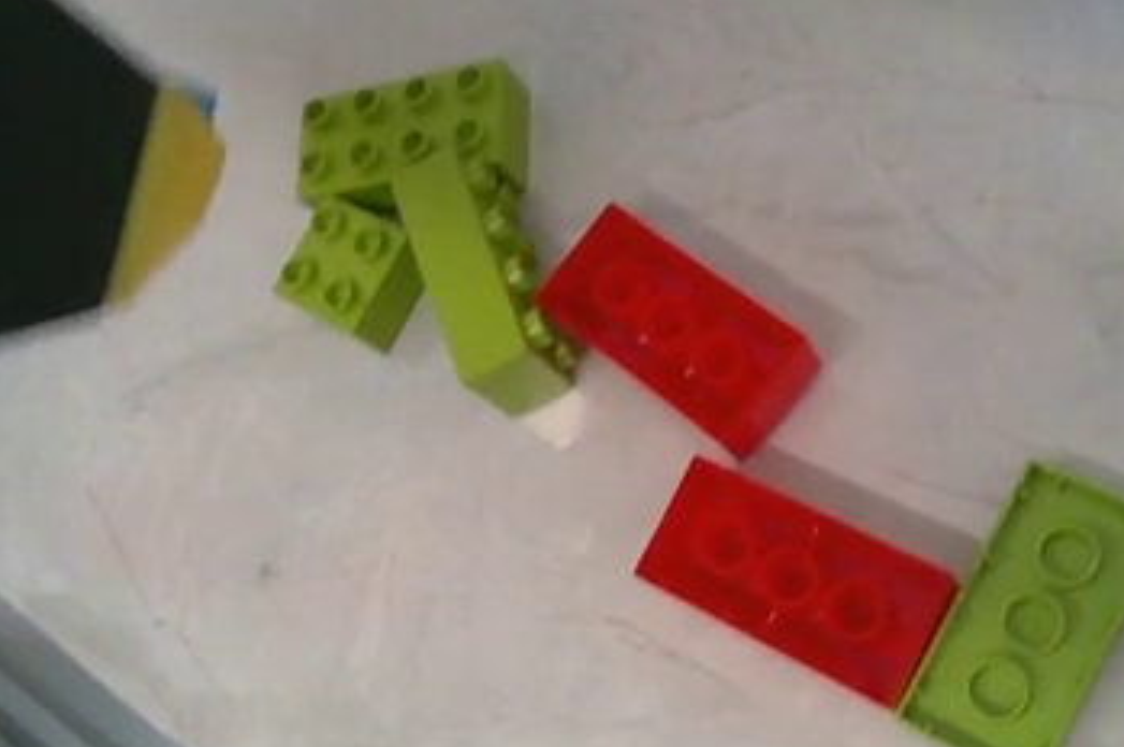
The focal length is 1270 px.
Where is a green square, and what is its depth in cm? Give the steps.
Pixel: (1022, 642)
Endpoints: (966, 585), (1103, 658)
Size in pixels = sqrt((1103 - 966)^2 + (658 - 585)^2) = 155 px
Physical size: about 3.1 cm
Distance = focal length * physical size / size in pixels = 1270 * 3.1 / 155 = 25.4 cm
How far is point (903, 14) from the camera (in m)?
0.324
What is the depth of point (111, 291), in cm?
19.3
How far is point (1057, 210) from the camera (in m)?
0.296
